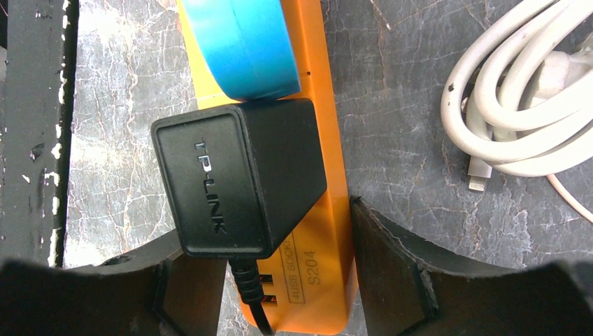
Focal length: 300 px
Q1. If the items were listed from top to bottom as they appear in the image, would the orange socket strip come before the black adapter? Answer in JSON.
A1. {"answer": "no"}

Q2. If detections are sorted by top-left-origin y in ascending order, which comes first, the black adapter or the orange socket strip? Answer in JSON.
A2. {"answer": "the black adapter"}

Q3. Would `dist(the orange socket strip) < dist(the black adapter)` evaluate to true, with dist measured from the camera? Answer in JSON.
A3. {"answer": "no"}

